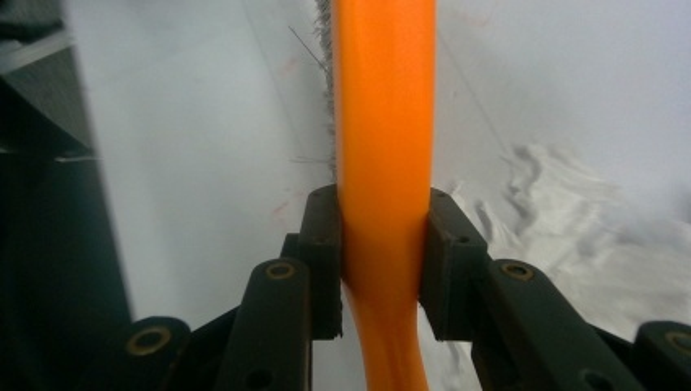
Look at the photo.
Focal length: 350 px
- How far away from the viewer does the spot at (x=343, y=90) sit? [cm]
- The spot at (x=343, y=90) sits about 8.3 cm away.
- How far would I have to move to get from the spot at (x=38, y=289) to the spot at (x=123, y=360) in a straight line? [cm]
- I get 28.1 cm.
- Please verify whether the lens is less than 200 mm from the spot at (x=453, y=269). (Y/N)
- Y.
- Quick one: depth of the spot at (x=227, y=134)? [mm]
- About 188 mm.
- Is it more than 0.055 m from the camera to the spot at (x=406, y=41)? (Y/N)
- Y.
